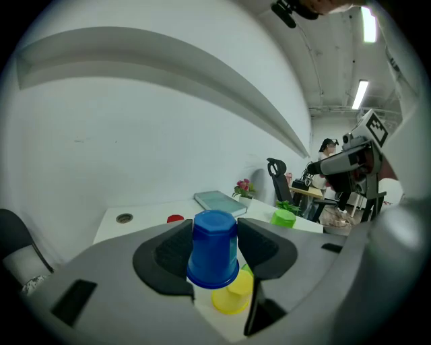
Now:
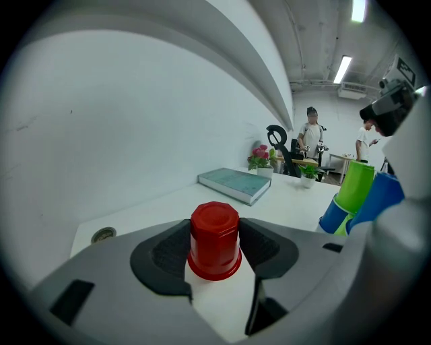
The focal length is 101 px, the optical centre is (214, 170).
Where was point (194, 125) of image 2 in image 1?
[197, 158]
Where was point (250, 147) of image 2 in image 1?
[250, 175]
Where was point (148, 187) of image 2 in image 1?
[159, 195]
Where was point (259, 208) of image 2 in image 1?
hidden
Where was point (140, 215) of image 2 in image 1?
[150, 211]
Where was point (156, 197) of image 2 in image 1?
[163, 202]
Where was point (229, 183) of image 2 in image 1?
[212, 204]
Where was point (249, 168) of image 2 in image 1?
[233, 195]
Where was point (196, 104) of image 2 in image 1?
[201, 143]
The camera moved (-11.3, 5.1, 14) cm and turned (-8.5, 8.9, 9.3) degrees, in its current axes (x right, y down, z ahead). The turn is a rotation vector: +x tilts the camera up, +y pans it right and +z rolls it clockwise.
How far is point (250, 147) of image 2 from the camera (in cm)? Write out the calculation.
Same point in image 1: (250, 175)
Lens distortion: small
Corrected for the turn = (250, 175) rotated by (8.5, -8.9, -9.3) degrees = (232, 156)
Shift in x = 232 − 250 = -18 px
Pixels from centre = 232 − 214 = 18 px
Depth = (focal length × move right − pixels from centre × move ahead) / shift = (101 × (-11.3) − 18 × 14) / (-18) = (-1141.3 − 252) / (-18) = -1393.3 / (-18) = 77.4 cm
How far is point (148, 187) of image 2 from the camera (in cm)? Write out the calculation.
Same point in image 1: (159, 195)
Lens distortion: too large to triangulate
Depth by eye ≈ 28.6 cm
